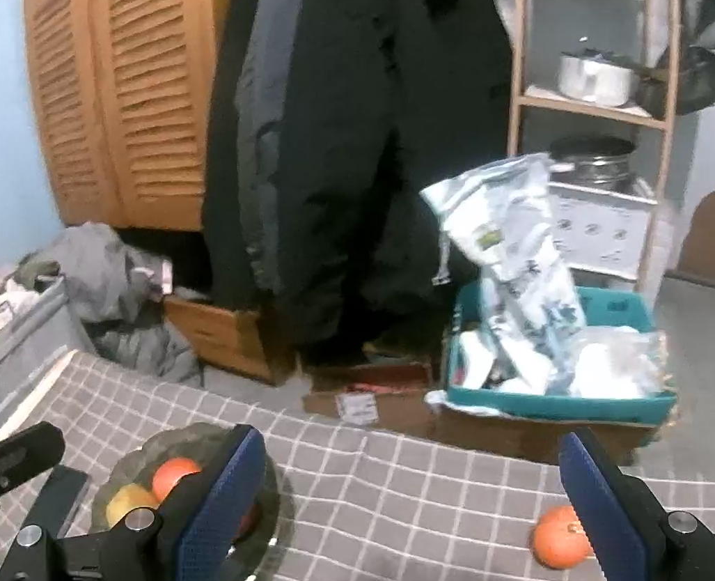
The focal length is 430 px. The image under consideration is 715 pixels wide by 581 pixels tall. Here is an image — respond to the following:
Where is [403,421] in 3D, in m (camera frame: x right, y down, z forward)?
(0.089, 0.262, 0.833)

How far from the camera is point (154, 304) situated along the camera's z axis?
42.32 inches

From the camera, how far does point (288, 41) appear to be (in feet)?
1.901

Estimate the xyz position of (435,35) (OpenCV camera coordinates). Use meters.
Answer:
(0.111, -0.413, 0.597)

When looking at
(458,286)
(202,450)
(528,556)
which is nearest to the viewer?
(528,556)

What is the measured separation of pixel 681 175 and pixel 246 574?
1.197 m

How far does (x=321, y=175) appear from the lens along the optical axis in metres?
0.597

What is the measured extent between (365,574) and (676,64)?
2.893ft

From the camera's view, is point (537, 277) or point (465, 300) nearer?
point (537, 277)

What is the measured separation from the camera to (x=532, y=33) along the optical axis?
2.689 feet

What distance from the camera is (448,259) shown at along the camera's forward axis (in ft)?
2.020

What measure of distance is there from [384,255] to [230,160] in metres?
0.315

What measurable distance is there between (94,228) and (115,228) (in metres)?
0.122

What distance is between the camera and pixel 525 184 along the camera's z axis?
616 mm

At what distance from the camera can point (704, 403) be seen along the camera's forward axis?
34.13 inches

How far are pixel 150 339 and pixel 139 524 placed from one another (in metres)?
1.060

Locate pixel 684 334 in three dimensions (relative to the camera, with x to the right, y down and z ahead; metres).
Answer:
(1.074, 0.129, 1.119)

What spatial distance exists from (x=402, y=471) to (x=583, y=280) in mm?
552

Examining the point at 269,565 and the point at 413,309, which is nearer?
the point at 269,565

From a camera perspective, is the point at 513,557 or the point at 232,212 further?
the point at 232,212

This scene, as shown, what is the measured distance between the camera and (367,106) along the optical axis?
58.3 cm

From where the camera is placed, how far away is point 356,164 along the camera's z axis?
1.979 feet

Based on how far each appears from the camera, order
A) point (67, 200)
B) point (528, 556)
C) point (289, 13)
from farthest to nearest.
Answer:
point (67, 200) → point (289, 13) → point (528, 556)
